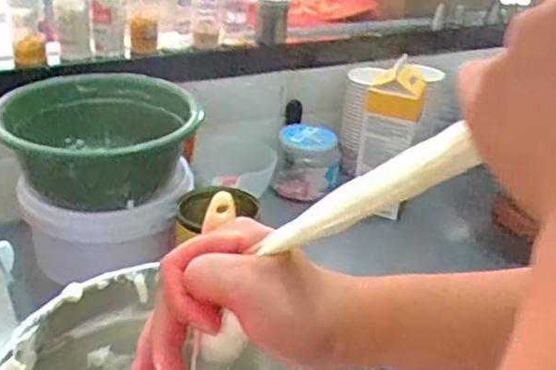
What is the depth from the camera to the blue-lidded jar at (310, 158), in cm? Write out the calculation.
Opposite edges: (304, 123), (304, 202)
Physical size across the view ≈ 12.6 cm
Apparent size = 202 − 123 = 79 px
Focal length ≈ 650 px
Distance = focal length × physical size ÷ apparent size = 650 × 12.6 ÷ 79 = 103.7 cm
